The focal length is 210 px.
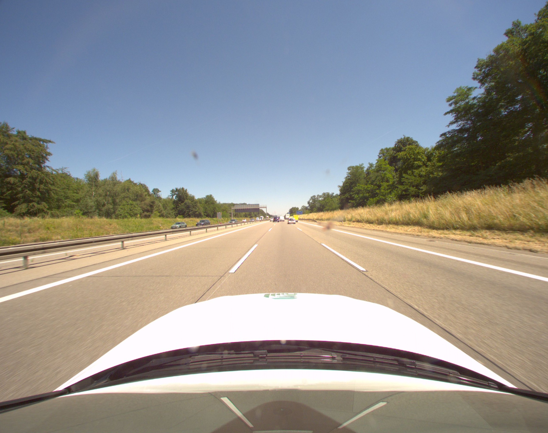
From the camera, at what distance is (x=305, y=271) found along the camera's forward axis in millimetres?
5664

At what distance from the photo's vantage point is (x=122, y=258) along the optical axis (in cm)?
794

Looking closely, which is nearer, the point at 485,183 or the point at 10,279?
the point at 10,279

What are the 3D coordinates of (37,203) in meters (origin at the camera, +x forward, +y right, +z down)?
(39.84, -46.74, -2.33)

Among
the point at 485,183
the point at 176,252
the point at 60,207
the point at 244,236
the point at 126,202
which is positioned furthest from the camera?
the point at 126,202

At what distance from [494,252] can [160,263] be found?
40.9ft

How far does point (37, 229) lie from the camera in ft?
79.7

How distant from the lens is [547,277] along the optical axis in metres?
4.99

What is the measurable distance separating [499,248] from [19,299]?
15.4 m

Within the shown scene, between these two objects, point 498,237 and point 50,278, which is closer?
point 50,278

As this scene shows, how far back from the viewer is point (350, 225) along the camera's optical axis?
30054mm

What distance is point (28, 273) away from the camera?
5.88 m

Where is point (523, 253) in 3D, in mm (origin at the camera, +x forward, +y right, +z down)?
(7794, 9347, 1438)

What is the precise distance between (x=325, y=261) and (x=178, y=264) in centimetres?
483

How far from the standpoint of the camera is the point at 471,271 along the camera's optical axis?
5407mm

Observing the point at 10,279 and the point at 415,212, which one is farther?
the point at 415,212

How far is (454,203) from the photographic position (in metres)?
15.8

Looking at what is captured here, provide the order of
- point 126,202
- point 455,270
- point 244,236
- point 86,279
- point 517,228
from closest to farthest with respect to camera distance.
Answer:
point 86,279
point 455,270
point 517,228
point 244,236
point 126,202

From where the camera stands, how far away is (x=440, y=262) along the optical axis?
6.39 metres

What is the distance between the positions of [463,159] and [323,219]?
33.4m

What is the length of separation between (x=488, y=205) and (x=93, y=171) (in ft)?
227

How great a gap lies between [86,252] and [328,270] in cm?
1120

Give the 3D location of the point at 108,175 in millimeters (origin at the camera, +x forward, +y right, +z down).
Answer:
(51426, -42412, -9764)
